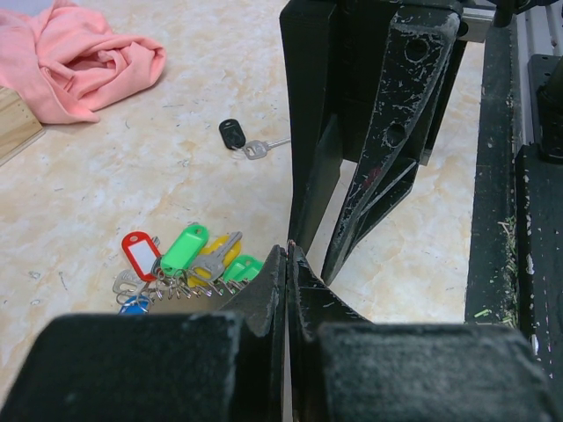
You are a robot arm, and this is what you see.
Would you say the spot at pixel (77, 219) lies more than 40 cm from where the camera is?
no
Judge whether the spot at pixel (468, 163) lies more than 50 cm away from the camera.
no
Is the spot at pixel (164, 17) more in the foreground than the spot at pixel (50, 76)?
no
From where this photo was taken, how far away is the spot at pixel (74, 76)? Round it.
It's roughly 39 cm from the lens.
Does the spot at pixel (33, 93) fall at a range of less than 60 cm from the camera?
yes
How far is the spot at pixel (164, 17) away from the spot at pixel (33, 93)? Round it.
Looks like 29 cm.
